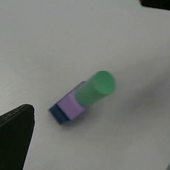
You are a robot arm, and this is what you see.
the lilac block seen at (71, 107) range from camera (centimeters): 33.9
Euclidean distance the mint green cylinder seen at (97, 87) to the lilac block seen at (71, 107) (centimeters): 6.9
closest to lens, the spot at (144, 133) or the mint green cylinder seen at (97, 87): mint green cylinder seen at (97, 87)
camera-to-spot at (4, 144) distance (centimeters): 11.4
Euclidean distance the spot at (4, 144) to the spot at (144, 133) (centimeters): 35.9
the spot at (36, 128) distance to camera (centimeters): 37.3
